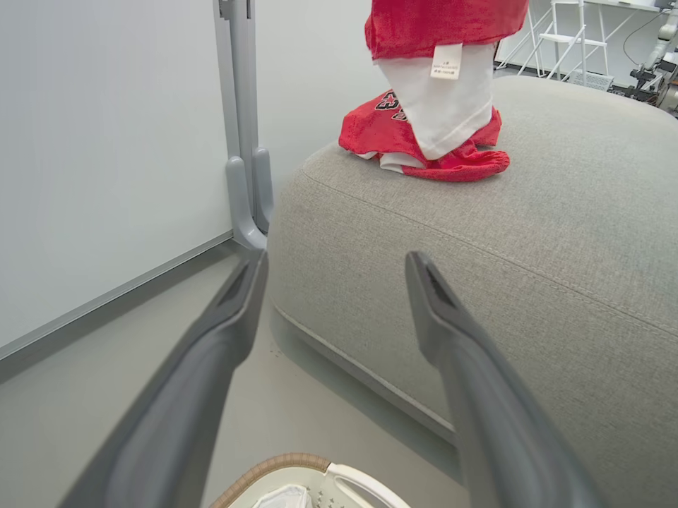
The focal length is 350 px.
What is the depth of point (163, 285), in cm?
73.5
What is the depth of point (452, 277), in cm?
34.4
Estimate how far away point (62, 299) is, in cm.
54.1
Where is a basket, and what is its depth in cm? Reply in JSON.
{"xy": [305, 470], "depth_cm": 35.6}
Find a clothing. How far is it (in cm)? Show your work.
Location: (412, 25)
Opposite edges: (364, 29), (519, 29)
Apparent size = 519 - 364 = 155 px
True size ≈ 15.0 cm
Depth = focal length * true size / apparent size = 350 * 15.0 / 155 = 33.9 cm
